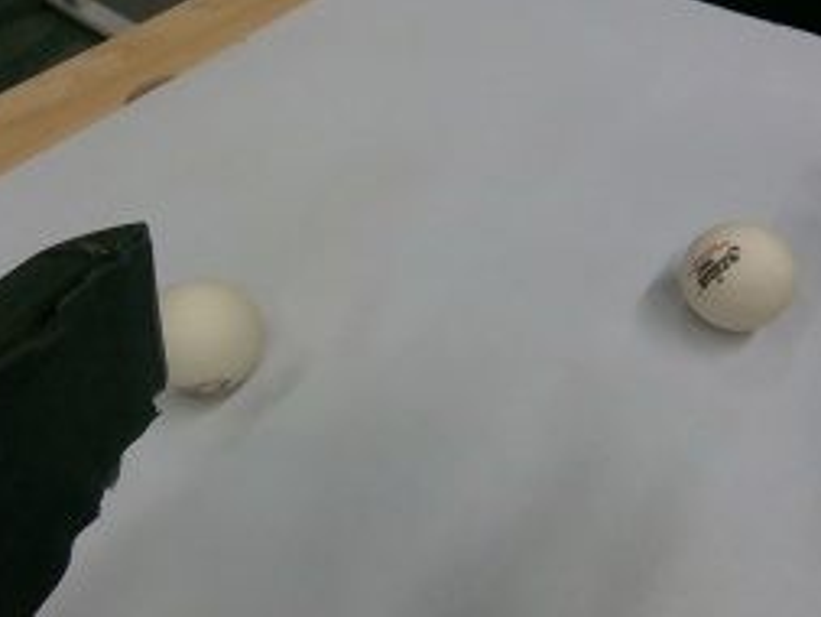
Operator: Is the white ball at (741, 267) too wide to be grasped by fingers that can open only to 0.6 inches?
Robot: yep
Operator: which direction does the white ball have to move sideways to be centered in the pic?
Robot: left
